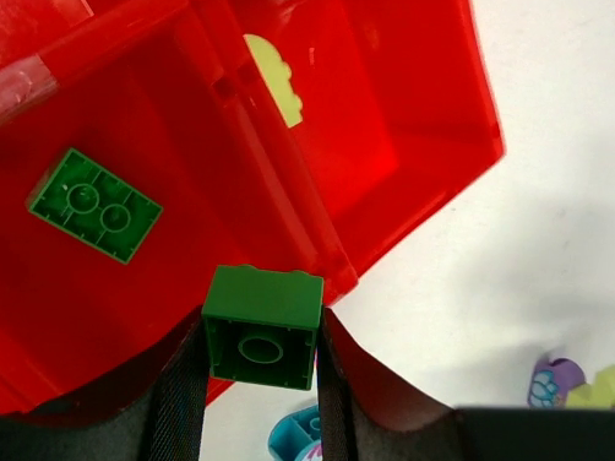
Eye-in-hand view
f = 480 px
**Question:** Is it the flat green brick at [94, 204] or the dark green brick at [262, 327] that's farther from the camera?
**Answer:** flat green brick

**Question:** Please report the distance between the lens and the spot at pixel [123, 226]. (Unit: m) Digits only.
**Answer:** 0.215

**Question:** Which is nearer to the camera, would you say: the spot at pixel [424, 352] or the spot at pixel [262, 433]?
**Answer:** spot at pixel [262, 433]

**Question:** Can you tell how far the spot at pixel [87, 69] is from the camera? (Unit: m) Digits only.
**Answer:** 0.135

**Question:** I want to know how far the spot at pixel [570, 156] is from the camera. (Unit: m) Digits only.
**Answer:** 0.433

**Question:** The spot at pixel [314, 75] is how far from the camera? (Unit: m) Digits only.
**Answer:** 0.268

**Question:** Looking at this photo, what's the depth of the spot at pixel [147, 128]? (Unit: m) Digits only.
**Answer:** 0.225

